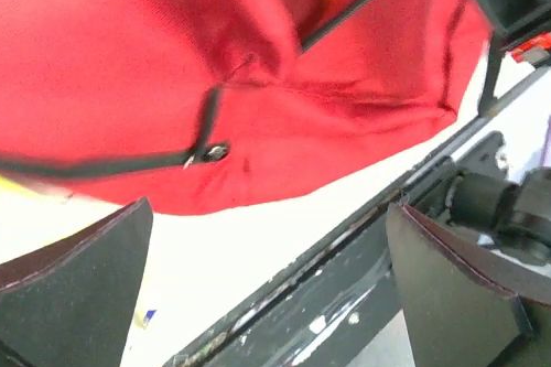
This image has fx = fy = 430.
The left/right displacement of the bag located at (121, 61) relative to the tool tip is 7.5 cm left.
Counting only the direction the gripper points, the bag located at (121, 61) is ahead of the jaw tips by 9.1 cm.
